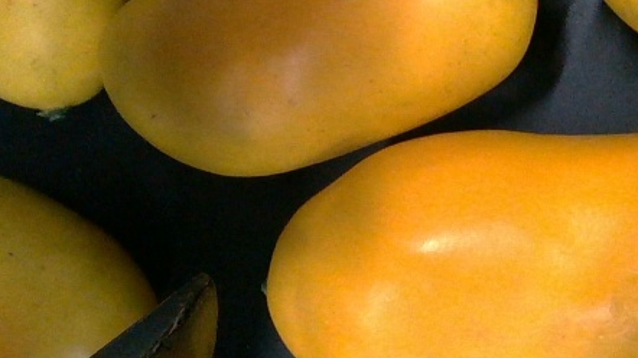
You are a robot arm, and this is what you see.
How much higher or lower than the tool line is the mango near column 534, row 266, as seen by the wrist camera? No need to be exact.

2 mm up

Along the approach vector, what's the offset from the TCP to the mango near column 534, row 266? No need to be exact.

7 mm

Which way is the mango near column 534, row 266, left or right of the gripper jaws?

right

